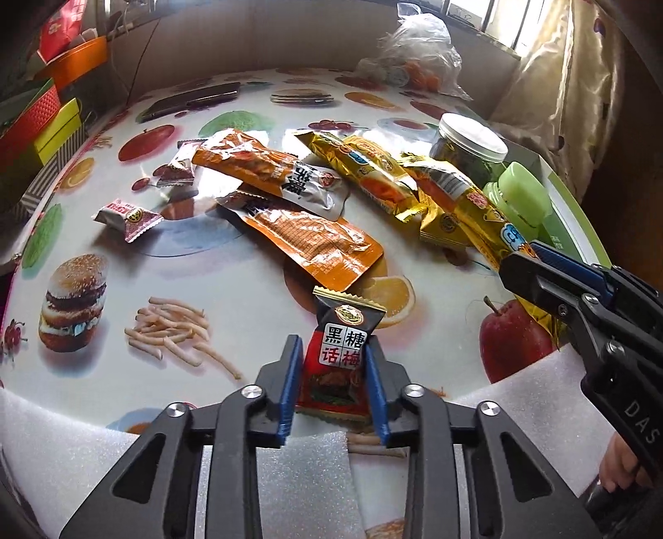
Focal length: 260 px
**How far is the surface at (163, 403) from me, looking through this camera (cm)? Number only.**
10.4

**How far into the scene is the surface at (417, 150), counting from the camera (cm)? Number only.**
24.8

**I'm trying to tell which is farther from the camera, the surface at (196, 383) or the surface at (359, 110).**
surface at (359, 110)

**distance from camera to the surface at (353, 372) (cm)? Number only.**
11.0

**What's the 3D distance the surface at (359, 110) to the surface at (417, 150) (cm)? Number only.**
11.2

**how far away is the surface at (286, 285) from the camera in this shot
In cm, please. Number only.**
14.7

